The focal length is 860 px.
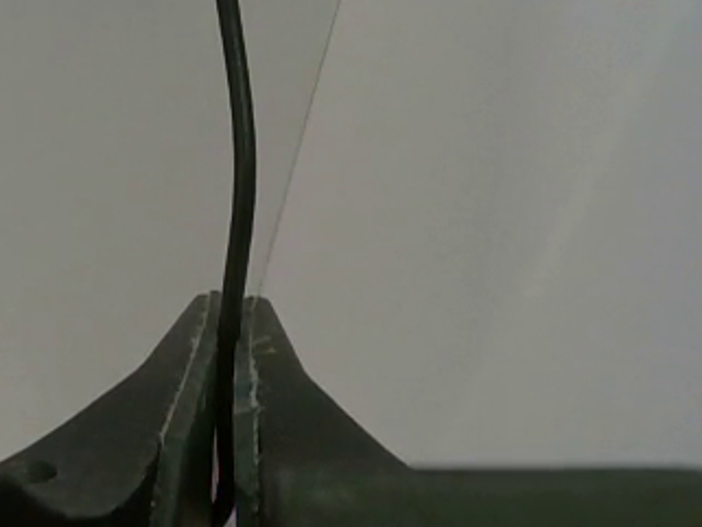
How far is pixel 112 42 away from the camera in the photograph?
0.488 meters

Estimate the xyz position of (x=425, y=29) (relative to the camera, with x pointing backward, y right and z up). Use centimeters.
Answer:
(-43.4, 3.7, 11.9)

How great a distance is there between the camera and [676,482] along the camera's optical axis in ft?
0.122

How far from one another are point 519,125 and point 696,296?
0.376ft

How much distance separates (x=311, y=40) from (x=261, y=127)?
0.068 metres

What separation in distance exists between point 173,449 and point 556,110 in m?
0.292

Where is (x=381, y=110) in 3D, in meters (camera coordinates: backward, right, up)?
(-0.479, 0.016, 0.086)

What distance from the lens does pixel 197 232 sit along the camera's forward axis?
602mm

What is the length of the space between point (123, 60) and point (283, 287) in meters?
0.201

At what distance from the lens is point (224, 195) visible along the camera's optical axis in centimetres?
58.9

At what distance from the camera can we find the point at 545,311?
1.161 feet

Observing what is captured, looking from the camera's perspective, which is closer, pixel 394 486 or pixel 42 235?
pixel 394 486

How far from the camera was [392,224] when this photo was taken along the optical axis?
46.7cm

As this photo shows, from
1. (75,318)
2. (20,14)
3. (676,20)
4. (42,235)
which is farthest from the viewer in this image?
(75,318)

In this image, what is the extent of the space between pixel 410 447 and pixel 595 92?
214 mm

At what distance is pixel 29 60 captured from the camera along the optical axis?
47.7 cm

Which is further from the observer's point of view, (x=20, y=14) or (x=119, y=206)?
(x=119, y=206)

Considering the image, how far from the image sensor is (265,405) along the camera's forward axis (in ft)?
0.309

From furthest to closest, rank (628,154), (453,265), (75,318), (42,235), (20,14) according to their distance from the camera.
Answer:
(75,318)
(42,235)
(20,14)
(453,265)
(628,154)

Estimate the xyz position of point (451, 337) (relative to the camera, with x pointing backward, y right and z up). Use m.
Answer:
(-0.418, 0.047, -0.035)

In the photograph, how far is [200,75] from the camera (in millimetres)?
522

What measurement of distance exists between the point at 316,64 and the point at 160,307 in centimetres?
22.1

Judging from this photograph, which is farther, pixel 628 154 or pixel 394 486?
pixel 628 154
